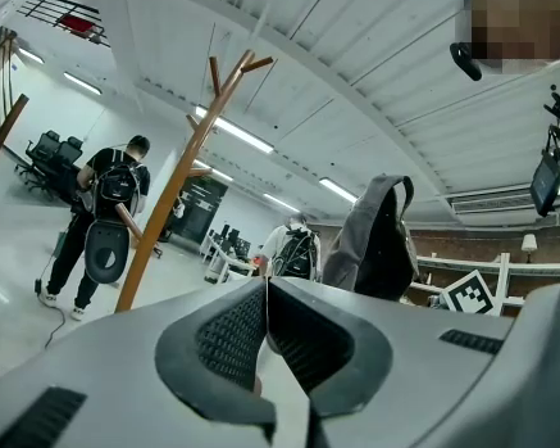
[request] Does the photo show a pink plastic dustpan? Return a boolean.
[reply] false
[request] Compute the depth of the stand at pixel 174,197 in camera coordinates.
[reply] The depth is 38 cm.
